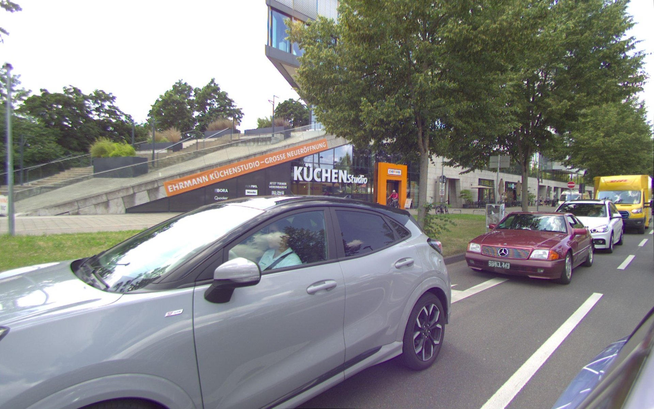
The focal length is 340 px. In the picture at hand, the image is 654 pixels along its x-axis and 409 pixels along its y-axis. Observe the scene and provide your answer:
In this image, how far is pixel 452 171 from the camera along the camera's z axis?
1534 inches

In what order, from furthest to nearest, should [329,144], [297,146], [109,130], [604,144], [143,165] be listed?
[109,130], [604,144], [329,144], [297,146], [143,165]

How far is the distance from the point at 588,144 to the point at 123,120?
2023 inches

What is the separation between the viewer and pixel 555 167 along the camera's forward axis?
7010 centimetres

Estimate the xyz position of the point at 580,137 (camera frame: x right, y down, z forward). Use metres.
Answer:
(22.04, -5.20, 28.88)

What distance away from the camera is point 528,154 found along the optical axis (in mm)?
17061

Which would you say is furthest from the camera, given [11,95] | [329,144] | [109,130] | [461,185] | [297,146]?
[109,130]

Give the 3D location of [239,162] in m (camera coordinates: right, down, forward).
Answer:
(-5.20, -2.32, 21.14)

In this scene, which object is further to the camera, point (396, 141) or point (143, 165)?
point (143, 165)

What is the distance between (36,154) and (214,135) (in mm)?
17486

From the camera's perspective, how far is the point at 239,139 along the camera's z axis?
26382 millimetres

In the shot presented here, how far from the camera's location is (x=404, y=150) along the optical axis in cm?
1082

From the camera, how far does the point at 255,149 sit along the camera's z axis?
2373 centimetres

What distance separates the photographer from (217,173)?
798 inches

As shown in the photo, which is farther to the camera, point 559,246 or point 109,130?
point 109,130

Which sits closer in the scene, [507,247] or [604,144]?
[507,247]

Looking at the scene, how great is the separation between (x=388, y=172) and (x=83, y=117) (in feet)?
114

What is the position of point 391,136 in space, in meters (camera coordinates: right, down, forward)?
(2.23, -2.00, 10.96)

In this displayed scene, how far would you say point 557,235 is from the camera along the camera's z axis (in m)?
6.70

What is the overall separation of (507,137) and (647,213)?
270 inches

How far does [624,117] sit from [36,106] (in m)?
57.5

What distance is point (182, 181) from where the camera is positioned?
748 inches

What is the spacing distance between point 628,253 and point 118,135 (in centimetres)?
5010
